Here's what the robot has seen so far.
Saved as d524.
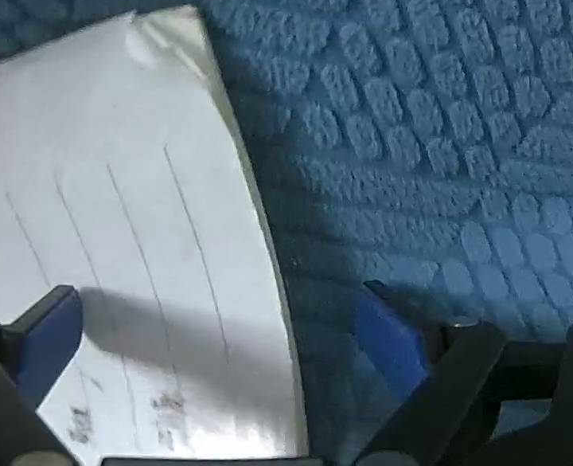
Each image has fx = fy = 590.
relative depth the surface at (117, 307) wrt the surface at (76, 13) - 0.04m.
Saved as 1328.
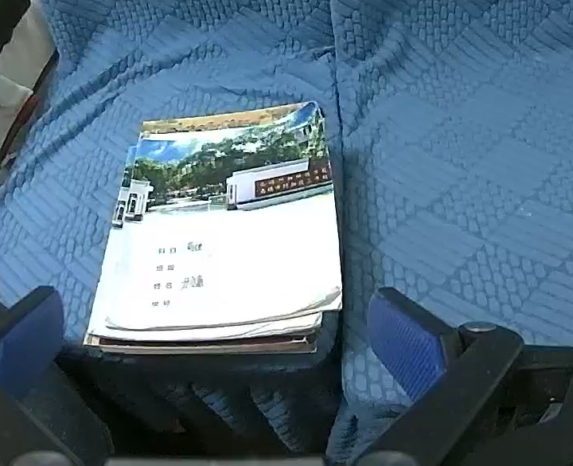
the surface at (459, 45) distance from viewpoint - 0.58m.
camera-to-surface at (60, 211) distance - 0.54m.
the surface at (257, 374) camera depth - 0.43m.
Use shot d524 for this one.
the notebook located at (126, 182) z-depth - 0.13m.
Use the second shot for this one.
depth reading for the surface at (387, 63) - 0.58m.
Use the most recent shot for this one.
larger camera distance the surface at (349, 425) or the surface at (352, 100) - The surface at (352, 100).
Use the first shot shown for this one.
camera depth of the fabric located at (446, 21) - 0.10m.
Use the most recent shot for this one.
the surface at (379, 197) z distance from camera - 0.50m.
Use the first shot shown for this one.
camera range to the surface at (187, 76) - 0.11m.
